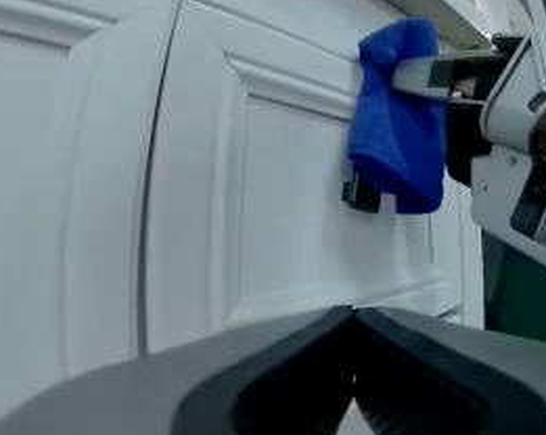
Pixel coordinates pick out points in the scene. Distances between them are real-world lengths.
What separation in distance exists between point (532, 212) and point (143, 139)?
215 mm

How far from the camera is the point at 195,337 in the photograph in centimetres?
16.8

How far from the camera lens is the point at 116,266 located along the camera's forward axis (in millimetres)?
153

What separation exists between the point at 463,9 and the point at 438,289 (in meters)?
0.315

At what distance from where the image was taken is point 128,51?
15.3 cm

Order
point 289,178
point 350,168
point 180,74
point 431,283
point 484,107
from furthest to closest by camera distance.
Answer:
point 431,283, point 350,168, point 289,178, point 180,74, point 484,107

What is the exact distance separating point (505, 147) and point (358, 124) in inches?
4.07

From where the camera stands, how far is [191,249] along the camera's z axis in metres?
0.169

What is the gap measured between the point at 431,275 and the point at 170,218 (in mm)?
229

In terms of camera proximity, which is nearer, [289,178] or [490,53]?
[490,53]

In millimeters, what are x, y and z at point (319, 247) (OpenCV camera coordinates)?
(31, 21, 215)

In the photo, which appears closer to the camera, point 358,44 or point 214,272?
point 214,272

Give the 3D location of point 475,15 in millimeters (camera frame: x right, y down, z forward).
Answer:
(242, -247, 282)

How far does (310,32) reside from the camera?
0.695 ft

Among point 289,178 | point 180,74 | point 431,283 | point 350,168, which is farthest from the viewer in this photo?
point 431,283

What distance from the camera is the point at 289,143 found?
205 millimetres

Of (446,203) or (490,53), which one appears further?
(446,203)

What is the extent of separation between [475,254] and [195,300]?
11.55 inches

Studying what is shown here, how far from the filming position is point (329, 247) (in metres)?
0.220

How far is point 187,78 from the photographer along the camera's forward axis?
6.61 inches

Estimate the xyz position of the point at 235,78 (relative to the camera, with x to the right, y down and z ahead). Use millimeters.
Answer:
(-25, -82, 181)

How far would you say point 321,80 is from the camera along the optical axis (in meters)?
0.210

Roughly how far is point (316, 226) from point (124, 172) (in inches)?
4.81
